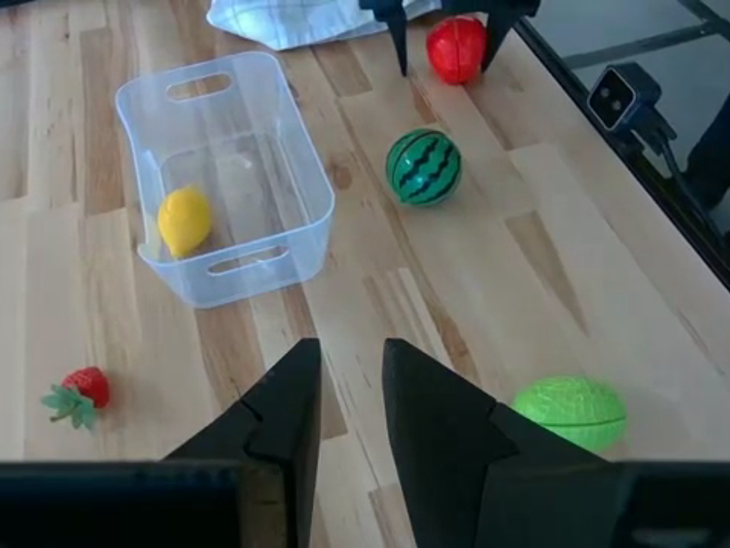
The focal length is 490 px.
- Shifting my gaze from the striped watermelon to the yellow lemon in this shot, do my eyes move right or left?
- left
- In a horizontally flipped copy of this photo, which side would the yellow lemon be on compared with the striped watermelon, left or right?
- right
